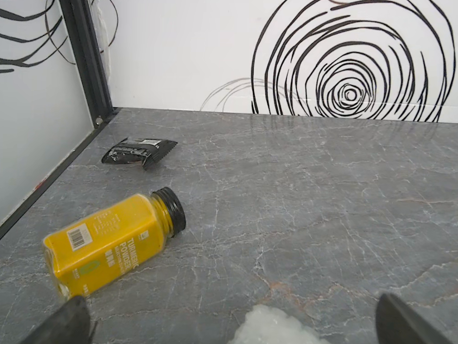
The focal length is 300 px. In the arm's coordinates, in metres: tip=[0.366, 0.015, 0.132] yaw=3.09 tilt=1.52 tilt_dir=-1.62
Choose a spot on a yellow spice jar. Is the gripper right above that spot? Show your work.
Yellow spice jar: pixel (113, 242)
Spot straight below the gripper: below the picture
Error right in the picture ≈ -0.087 m
Error up in the picture ≈ 0.101 m
Picture right, in the arm's axes = (cos(yaw), sin(yaw)) = (cos(3.09), sin(3.09)) = (-0.999, 0.052)
Picture up, in the arm's axes = (-sin(yaw), cos(yaw)) = (-0.052, -0.999)
Move = error right × picture right + error up × picture up = -0.087 × (-0.999, 0.052) + 0.101 × (-0.052, -0.999) = (0.082, -0.105) m
Goal = tip + move = (0.366, 0.015) + (0.082, -0.105) = (0.448, -0.090) m
Distance to move = √(0.082² + (-0.105)²) = 0.133 m
Lined up (within 0.02 m)? 0.133 ≥ 0.02, so no
